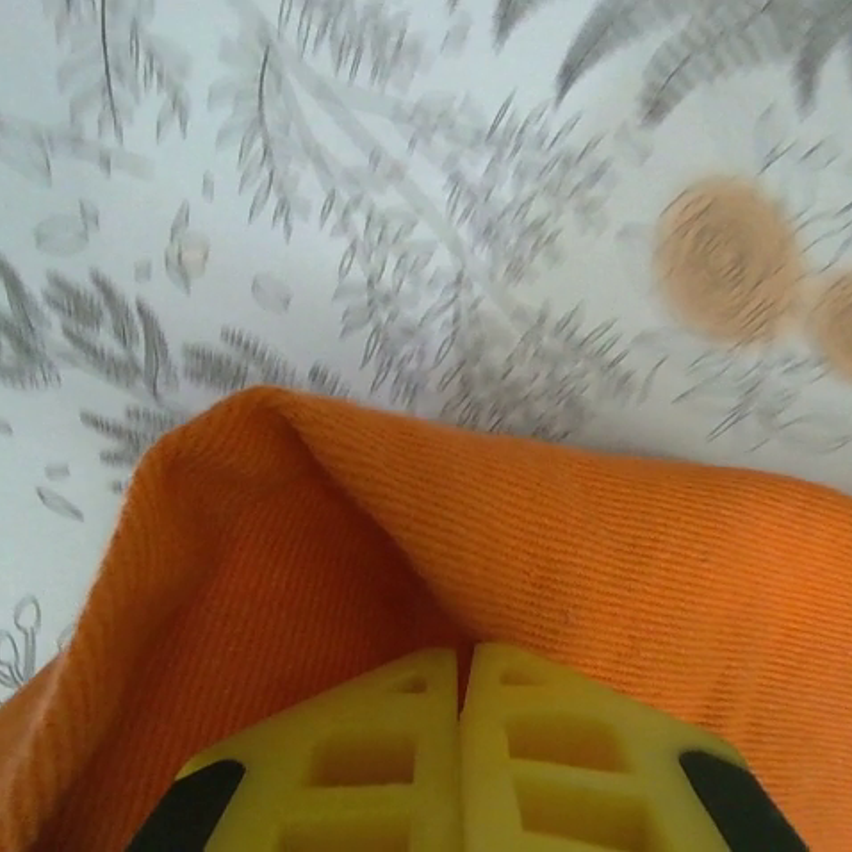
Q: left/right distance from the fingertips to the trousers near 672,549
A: right by 0.035 meters
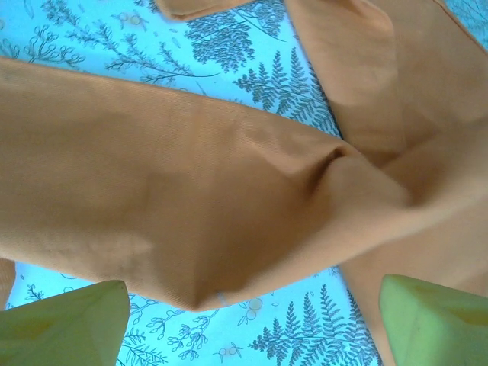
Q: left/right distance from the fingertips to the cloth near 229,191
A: left by 0.017 meters
